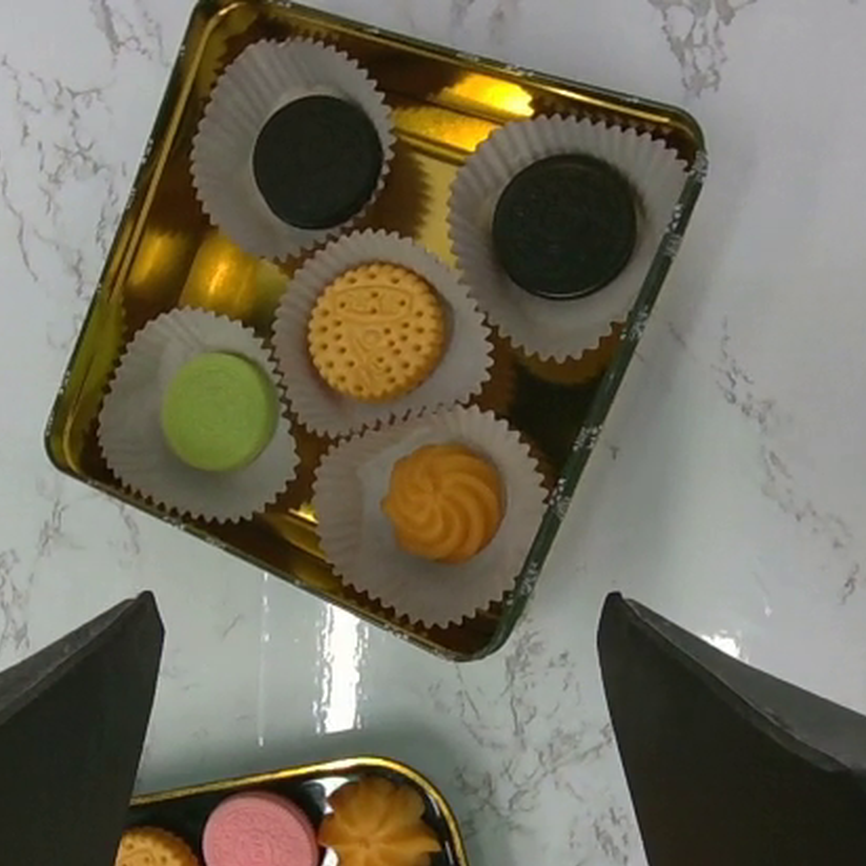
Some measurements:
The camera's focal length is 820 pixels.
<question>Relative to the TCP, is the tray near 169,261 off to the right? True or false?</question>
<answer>False.</answer>
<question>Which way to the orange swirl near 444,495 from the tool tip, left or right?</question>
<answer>Right.</answer>
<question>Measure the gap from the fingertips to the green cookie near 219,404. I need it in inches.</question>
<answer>7.0 in.</answer>
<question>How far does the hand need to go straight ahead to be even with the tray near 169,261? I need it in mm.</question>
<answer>182 mm.</answer>
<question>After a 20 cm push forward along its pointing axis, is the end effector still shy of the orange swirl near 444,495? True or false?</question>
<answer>False.</answer>
